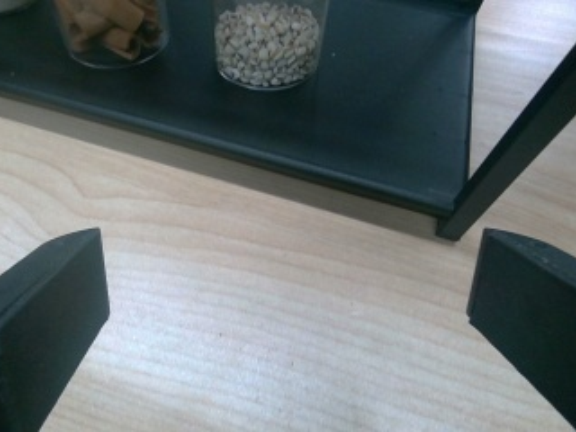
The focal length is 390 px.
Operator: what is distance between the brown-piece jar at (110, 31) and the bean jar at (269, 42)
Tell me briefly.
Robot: approx 91 mm
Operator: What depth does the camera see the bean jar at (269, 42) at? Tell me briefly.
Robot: Roughly 201 mm from the viewpoint.
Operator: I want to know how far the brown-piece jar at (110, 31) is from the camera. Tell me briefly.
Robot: It's about 210 mm away.
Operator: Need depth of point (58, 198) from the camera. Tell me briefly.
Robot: 183 mm from the camera.
